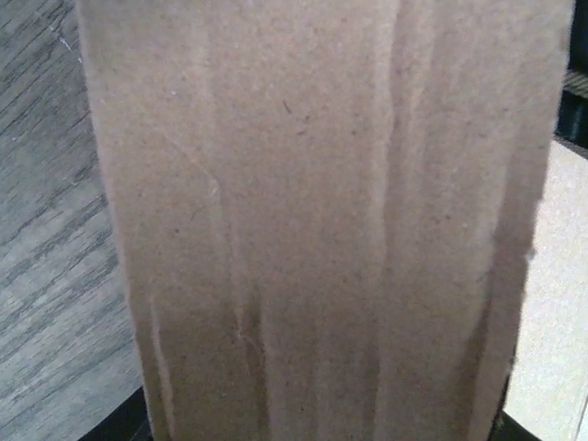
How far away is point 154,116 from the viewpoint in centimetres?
4.9

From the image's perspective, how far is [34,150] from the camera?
0.462 ft

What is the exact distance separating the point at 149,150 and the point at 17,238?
12.7 centimetres

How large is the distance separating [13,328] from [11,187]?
5.4cm

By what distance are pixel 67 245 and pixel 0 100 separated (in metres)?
0.050

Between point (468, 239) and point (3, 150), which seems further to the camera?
point (3, 150)

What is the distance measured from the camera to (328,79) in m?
0.045

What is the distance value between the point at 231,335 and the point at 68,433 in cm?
16.4

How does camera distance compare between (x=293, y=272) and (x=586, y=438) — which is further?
(x=586, y=438)

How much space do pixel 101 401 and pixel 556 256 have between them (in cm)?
18.5

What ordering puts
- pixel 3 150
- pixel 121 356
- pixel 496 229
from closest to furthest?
pixel 496 229 < pixel 3 150 < pixel 121 356

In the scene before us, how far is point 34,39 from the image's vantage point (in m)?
0.130

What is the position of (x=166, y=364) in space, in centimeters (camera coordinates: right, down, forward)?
(-1.6, 1.8, 5.8)

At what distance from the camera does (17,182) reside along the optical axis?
0.472 feet

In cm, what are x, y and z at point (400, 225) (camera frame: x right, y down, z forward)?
(1.2, 0.0, 4.9)

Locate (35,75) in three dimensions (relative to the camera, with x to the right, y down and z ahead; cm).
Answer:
(-7.7, -4.3, 13.3)

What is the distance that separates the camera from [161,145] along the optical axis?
50 mm

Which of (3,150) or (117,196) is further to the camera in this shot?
(3,150)

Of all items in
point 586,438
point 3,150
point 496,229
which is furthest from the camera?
point 586,438

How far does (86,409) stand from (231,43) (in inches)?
6.96

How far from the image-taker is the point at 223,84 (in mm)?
47

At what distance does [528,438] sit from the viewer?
57 millimetres

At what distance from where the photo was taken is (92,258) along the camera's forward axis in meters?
0.155
